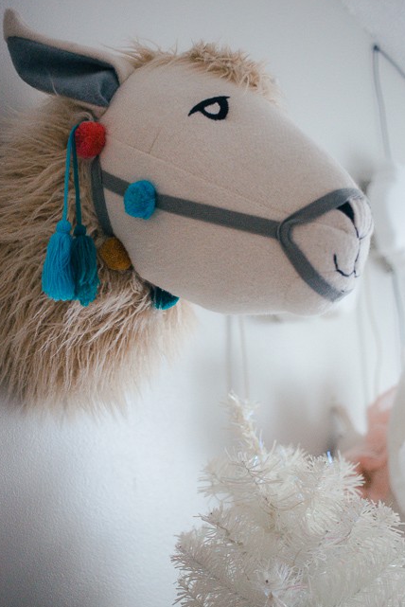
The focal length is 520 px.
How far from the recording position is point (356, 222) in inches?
18.3

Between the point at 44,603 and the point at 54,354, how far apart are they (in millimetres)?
320

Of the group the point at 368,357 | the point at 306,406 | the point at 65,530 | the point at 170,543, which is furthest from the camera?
the point at 368,357

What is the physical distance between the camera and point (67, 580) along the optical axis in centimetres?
67

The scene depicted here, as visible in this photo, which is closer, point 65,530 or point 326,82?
point 65,530

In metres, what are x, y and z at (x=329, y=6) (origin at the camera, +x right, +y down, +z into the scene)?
(0.31, -0.72, 1.29)

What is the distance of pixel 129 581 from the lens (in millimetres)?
742

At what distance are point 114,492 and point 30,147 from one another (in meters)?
0.48

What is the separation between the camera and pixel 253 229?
0.48m

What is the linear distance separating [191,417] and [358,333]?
573mm

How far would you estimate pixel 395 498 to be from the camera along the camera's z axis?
938 millimetres

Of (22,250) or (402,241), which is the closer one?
(22,250)

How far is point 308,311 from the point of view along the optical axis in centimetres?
49

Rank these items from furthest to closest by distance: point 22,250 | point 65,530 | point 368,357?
point 368,357 → point 65,530 → point 22,250

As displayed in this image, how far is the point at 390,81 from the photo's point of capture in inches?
59.0

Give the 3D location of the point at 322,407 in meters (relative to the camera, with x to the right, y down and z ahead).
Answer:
(0.26, 0.23, 1.14)

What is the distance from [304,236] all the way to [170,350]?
0.28 metres

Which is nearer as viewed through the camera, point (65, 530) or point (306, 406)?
point (65, 530)

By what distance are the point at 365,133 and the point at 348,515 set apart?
3.69 ft

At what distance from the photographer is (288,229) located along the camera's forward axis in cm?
46

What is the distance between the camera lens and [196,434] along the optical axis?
0.89 metres

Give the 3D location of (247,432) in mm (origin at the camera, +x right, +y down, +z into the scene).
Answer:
(51, 146, 593)

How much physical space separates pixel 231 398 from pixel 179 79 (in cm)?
36
